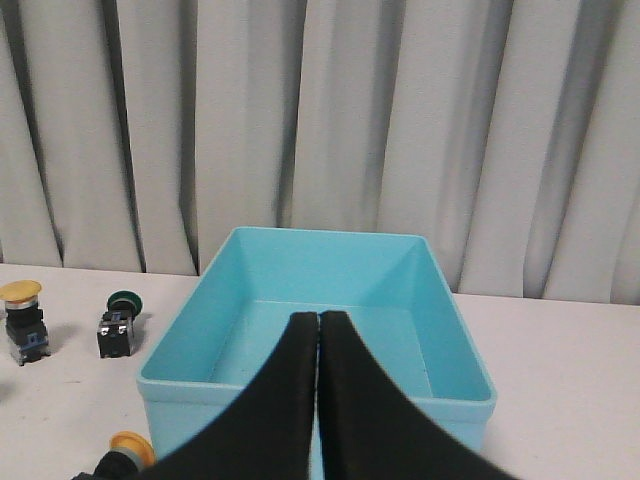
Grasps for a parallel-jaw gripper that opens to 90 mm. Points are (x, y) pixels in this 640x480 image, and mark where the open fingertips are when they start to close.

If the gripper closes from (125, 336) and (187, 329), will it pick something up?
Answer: No

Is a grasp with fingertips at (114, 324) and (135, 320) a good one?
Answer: No

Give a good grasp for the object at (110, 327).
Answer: [[96, 321], [145, 340]]

